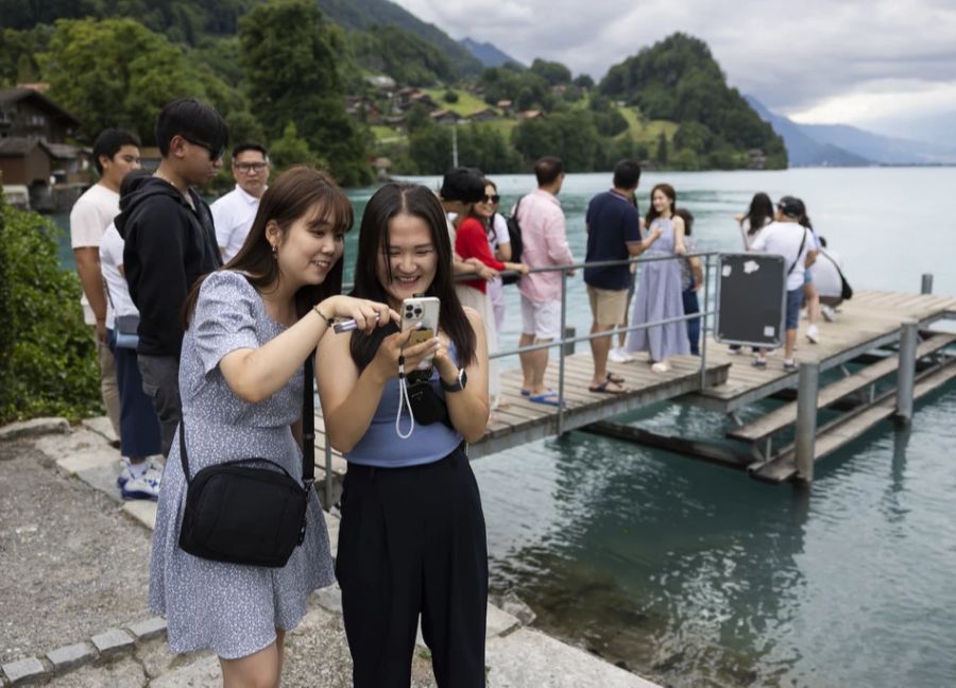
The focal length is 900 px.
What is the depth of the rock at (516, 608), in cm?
483.6
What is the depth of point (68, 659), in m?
3.54
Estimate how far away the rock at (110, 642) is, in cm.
364.1
